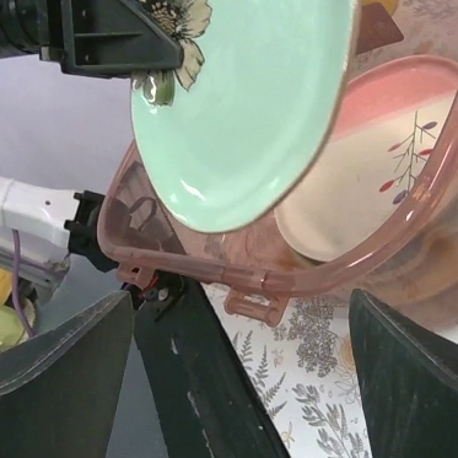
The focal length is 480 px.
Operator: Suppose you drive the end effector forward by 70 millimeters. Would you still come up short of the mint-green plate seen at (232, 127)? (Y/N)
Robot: Y.
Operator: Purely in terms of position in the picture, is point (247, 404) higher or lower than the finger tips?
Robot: Lower.
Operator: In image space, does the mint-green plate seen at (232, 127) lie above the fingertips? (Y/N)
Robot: Y.
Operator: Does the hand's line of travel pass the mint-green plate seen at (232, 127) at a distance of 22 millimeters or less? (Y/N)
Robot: N.
